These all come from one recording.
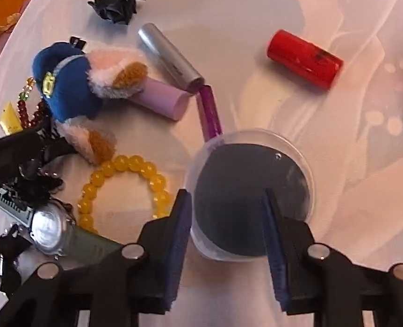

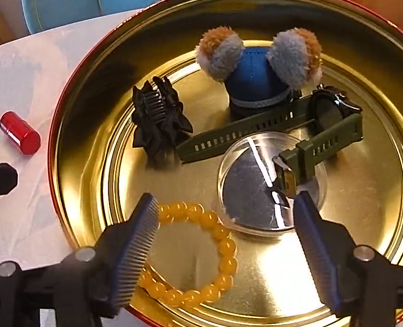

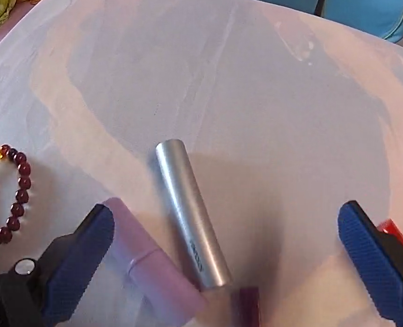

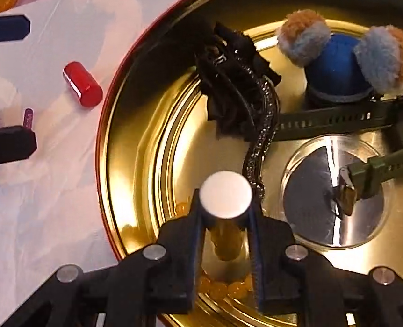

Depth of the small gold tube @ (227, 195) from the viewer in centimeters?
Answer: 9.4cm.
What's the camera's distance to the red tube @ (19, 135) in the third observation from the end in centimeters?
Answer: 23.3cm.
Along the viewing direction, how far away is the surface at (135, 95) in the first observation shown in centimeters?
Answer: 20.5cm.
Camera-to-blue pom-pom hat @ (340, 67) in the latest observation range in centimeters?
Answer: 15.7cm.
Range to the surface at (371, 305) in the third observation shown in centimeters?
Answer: 12.7cm.
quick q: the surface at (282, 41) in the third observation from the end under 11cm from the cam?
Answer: No.
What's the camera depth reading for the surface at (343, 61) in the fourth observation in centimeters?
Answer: 15.4cm.
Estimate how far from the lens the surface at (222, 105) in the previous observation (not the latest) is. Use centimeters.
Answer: 18.8cm.
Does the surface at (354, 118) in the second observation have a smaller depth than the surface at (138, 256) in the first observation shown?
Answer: No.
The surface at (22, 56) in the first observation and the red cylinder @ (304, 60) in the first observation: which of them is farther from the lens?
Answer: The surface at (22, 56) in the first observation.
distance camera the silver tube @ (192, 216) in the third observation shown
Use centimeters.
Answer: 14.5cm.
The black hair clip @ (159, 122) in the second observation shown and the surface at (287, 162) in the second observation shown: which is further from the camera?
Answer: The black hair clip @ (159, 122) in the second observation shown.
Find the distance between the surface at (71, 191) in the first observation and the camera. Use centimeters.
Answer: 21.5cm.
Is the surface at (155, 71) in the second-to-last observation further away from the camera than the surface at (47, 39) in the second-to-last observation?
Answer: No.
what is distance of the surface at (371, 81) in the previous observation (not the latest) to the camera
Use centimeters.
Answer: 18.8cm.
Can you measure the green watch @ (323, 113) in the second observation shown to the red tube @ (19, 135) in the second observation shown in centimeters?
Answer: 27.1cm.
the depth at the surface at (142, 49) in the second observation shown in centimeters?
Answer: 22.2cm.
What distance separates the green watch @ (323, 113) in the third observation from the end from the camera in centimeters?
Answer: 20.5cm.
